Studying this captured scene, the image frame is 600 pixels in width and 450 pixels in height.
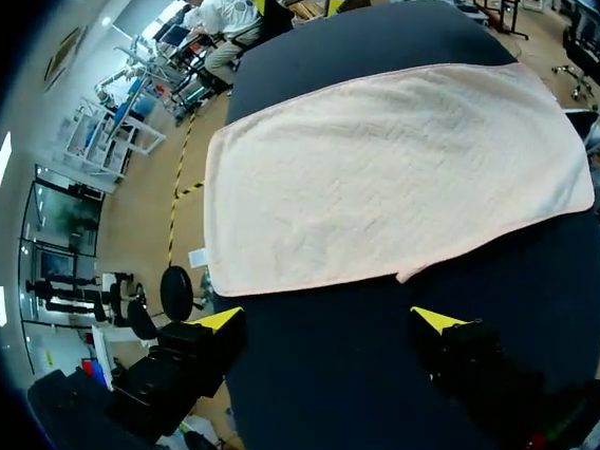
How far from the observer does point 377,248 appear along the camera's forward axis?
260 millimetres

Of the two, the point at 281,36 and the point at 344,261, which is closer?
the point at 344,261

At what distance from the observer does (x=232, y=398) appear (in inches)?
11.86

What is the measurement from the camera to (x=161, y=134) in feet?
7.284

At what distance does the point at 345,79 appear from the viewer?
0.347m

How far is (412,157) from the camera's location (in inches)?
10.39

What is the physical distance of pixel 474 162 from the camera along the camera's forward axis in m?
0.222

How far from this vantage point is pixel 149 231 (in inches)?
76.21

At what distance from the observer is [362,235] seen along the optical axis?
272 millimetres

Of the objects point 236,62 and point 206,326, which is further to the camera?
point 236,62

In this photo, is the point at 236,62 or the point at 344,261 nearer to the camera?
the point at 344,261

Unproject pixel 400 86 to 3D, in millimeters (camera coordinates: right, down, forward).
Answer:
(159, -231, 289)

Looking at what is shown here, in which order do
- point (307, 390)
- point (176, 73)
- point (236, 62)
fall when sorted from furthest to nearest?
1. point (176, 73)
2. point (236, 62)
3. point (307, 390)

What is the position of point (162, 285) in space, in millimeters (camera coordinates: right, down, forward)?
(-785, 334, 1058)

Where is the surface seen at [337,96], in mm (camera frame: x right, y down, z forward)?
(59, -221, 336)

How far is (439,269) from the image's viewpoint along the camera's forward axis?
22.3 cm

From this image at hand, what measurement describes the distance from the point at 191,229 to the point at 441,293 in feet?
5.561

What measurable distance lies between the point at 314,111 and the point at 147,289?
2285mm

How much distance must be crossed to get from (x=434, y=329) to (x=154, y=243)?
230.6 centimetres

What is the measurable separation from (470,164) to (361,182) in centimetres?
15.6

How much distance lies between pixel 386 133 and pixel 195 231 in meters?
1.568

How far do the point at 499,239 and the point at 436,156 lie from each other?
13.8 cm

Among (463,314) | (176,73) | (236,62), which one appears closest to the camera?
(463,314)
